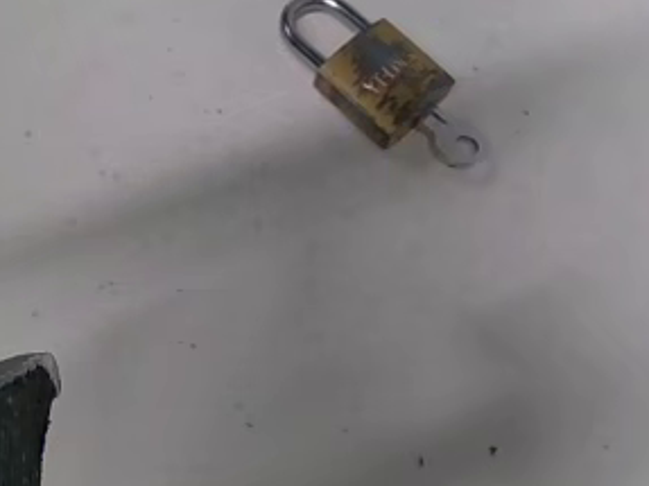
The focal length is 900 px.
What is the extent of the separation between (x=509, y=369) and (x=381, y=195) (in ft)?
0.16

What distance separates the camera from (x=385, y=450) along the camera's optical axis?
171 mm

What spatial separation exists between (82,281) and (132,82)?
0.05m

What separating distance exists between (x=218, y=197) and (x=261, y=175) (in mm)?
11

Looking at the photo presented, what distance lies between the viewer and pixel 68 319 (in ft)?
0.58

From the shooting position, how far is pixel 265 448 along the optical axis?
0.17 m

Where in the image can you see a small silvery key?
(451, 145)

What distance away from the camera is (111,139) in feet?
0.65

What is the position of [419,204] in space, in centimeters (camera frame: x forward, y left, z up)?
(20.0, -2.1, 0.8)

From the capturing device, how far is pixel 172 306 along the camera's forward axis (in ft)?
0.59

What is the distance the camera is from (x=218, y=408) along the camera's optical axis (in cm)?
17.0

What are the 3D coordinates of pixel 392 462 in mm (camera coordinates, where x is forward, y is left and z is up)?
(169, -13, -42)

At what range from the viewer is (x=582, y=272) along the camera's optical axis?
19.6cm

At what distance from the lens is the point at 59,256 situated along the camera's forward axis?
0.18 metres

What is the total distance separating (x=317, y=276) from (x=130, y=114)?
57 millimetres
